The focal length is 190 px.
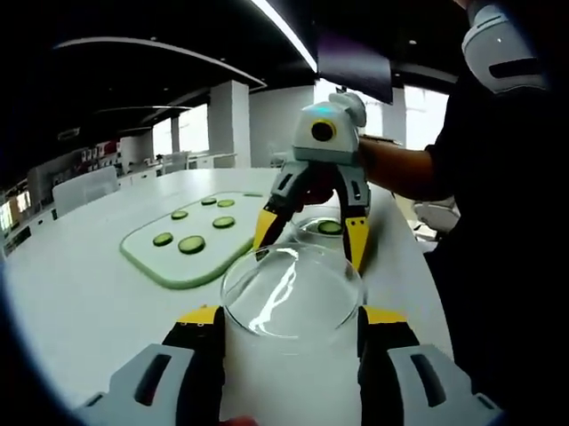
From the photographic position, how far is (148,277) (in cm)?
14.3

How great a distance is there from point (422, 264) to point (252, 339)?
0.588 ft

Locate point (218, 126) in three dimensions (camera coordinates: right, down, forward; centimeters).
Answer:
(-182.0, -227.0, 410.6)

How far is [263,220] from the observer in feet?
0.620

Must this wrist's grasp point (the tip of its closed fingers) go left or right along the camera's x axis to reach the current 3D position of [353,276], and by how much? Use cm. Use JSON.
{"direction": "right", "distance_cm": 5.2}

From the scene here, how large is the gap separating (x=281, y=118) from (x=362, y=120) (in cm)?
522.3

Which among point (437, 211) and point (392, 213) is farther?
point (437, 211)

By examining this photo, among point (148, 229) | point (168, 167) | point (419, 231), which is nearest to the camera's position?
point (148, 229)

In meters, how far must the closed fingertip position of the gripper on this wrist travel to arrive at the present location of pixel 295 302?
0.013

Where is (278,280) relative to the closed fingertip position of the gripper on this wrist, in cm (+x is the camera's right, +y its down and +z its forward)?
(-0.7, 0.1, 2.1)

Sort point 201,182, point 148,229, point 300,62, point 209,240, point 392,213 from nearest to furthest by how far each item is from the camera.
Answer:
point 209,240
point 148,229
point 392,213
point 201,182
point 300,62

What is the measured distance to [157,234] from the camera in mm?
221

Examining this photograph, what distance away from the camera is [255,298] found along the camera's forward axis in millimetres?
128

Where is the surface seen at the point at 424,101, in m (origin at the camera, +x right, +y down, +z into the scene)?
(3.386, -2.907, 3.165)

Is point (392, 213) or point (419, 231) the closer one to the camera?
point (392, 213)

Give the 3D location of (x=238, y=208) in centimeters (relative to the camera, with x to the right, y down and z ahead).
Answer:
(-9.0, -1.5, 32.0)

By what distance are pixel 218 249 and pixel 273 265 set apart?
2.84 inches

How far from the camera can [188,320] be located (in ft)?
0.258

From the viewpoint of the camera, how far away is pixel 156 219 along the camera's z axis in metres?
0.281

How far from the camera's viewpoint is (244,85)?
3.947m

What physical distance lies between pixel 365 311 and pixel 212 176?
764mm

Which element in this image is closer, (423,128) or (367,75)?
(367,75)

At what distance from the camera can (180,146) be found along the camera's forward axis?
5.156m

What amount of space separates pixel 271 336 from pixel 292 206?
0.137 m

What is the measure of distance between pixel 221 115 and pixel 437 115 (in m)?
5.504

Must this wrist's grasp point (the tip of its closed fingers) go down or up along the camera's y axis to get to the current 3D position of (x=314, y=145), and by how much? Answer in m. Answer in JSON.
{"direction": "up", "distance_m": 0.128}

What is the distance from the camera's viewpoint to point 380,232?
0.237 meters
